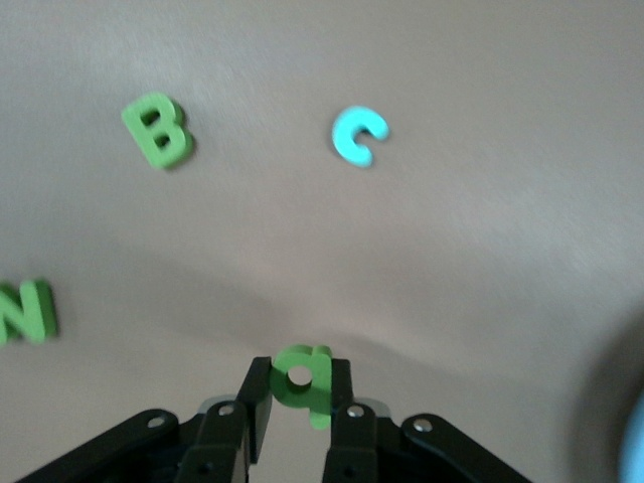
- the green letter @ (153, 118) real width: 2.5 centimeters
